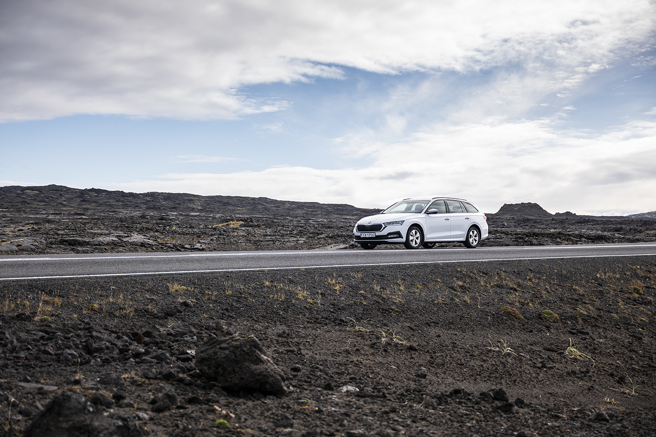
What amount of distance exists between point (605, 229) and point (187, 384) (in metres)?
43.2

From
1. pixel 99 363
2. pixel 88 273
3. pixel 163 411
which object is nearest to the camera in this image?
pixel 163 411

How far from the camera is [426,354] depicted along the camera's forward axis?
276 inches

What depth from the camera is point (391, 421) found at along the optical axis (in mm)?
4406

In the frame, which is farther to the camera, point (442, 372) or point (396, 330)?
point (396, 330)

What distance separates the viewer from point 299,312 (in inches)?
315

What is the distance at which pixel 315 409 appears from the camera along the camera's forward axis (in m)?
4.43

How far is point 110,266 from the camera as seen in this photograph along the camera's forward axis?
9.97m

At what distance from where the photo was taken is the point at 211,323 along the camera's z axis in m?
6.93

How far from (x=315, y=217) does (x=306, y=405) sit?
1918 inches

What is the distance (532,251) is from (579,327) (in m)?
8.15

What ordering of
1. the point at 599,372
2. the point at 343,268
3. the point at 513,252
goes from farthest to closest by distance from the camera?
1. the point at 513,252
2. the point at 343,268
3. the point at 599,372

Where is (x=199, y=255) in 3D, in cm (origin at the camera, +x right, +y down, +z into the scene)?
(-362, 105, 1284)

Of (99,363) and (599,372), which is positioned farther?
(599,372)

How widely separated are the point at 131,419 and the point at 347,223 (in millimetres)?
37801

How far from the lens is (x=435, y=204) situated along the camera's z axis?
57.3 feet

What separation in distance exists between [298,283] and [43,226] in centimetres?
2075

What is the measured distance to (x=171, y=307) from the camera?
23.9 ft

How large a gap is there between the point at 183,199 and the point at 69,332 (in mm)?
65895

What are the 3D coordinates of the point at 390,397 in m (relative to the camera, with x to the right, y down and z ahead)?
(0.70, 2.01, 5.11)

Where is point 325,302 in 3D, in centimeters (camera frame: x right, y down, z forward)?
(-5, 160, 864)

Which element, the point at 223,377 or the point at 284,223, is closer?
the point at 223,377

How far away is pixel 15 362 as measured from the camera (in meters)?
4.98
